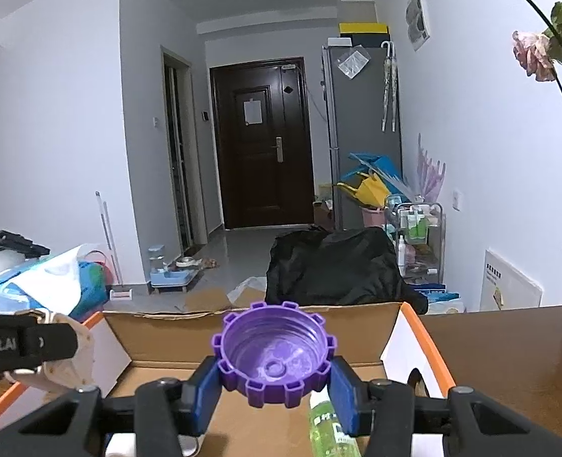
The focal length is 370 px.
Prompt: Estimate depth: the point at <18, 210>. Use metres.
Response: 2.64

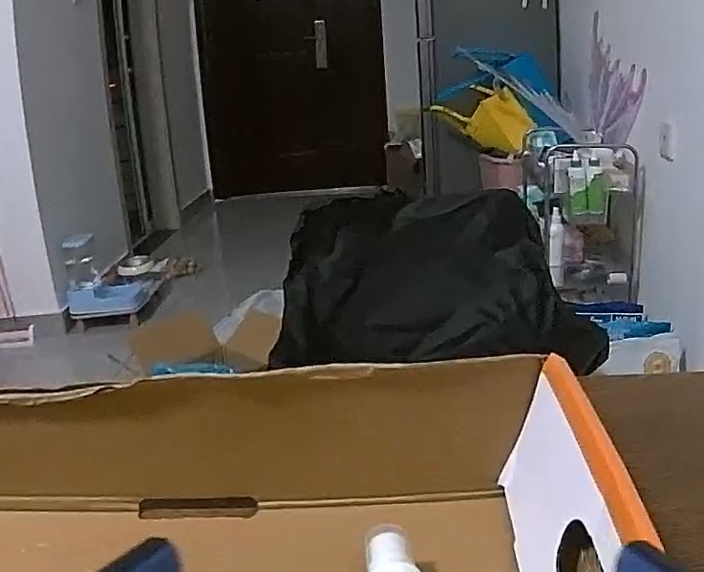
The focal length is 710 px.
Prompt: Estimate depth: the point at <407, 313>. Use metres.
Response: 1.35

